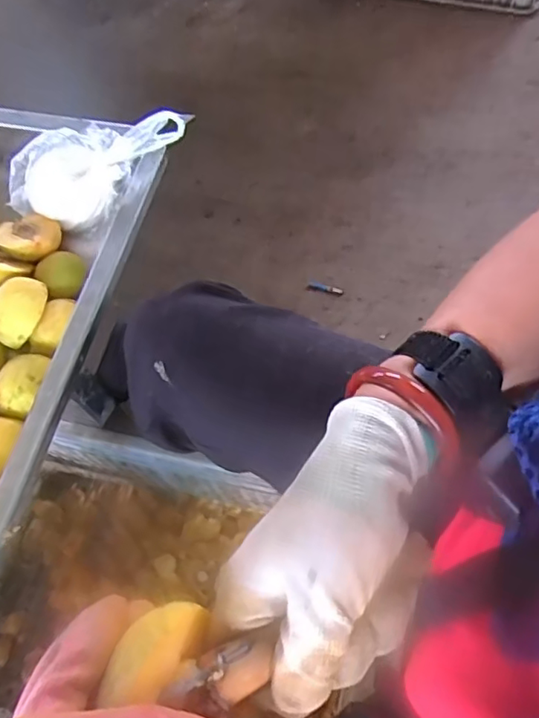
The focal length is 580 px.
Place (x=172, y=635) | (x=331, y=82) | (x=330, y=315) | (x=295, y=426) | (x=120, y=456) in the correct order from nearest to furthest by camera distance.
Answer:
(x=172, y=635) < (x=295, y=426) < (x=120, y=456) < (x=330, y=315) < (x=331, y=82)

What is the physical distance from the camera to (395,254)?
41.20 inches

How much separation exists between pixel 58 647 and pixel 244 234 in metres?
0.934

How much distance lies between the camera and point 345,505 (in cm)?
24.8

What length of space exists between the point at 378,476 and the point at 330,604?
58 millimetres

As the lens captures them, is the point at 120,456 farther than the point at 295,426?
Yes

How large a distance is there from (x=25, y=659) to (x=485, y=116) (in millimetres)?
1270

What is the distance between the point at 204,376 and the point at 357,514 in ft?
0.743

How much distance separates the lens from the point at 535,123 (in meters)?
1.168

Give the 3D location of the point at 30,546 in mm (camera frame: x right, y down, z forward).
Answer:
(-364, 286, 881)

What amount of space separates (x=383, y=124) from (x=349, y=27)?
369 millimetres

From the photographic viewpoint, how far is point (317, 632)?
9.17 inches

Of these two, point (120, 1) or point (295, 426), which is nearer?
point (295, 426)

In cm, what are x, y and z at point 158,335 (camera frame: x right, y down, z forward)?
(-8.6, -1.8, 45.0)

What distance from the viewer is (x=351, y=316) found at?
0.981 m

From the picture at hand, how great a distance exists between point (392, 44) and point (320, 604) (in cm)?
144.6

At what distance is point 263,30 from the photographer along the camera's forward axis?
4.695ft

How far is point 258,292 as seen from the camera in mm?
993

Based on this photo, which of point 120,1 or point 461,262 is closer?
point 461,262

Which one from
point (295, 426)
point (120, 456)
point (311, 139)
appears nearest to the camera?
point (295, 426)

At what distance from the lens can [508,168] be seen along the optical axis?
1120mm

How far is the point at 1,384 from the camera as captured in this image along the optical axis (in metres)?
0.513

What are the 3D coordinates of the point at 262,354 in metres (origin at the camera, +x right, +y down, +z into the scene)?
(-0.005, -0.003, 0.441)
